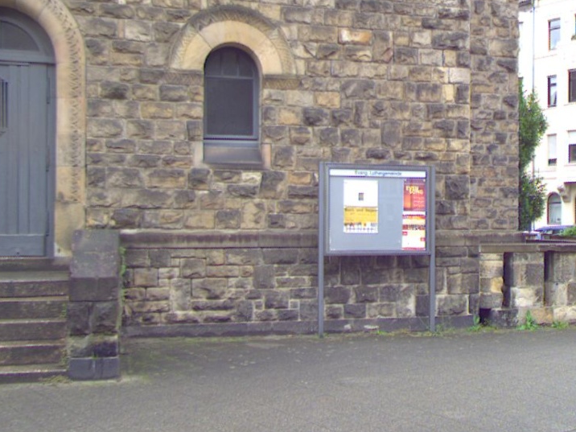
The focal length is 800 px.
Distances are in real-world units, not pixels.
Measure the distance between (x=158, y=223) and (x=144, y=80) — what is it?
158 cm

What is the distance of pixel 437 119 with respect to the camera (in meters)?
10.1

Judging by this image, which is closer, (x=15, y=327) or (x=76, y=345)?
(x=76, y=345)

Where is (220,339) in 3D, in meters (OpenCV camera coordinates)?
(-0.74, 1.34, 9.15)

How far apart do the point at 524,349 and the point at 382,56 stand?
12.7ft

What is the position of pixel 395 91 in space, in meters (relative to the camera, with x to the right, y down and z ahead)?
(1.36, -1.50, 9.96)

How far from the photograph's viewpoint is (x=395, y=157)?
9.95 meters

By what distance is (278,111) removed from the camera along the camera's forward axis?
9.67 m

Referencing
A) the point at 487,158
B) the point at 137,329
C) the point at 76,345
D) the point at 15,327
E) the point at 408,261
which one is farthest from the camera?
the point at 487,158

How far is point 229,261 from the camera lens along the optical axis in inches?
372

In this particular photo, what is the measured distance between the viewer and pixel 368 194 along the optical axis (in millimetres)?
9554

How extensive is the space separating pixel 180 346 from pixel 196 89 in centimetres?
286

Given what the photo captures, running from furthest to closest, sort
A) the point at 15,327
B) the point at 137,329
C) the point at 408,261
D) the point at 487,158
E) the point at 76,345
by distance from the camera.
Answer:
1. the point at 487,158
2. the point at 408,261
3. the point at 137,329
4. the point at 15,327
5. the point at 76,345

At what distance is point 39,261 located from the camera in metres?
9.13

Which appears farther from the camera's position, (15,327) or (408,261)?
(408,261)

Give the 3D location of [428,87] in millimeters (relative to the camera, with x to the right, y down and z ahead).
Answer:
(1793, -1576, 10049)

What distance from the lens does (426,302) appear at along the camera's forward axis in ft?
32.3

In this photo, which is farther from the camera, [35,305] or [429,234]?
[429,234]

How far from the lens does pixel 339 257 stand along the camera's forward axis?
9.70 metres

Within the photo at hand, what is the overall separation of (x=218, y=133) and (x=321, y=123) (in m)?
1.25

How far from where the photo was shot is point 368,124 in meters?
9.89

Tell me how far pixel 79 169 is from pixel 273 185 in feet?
7.18

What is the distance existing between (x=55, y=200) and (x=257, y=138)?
2417 millimetres
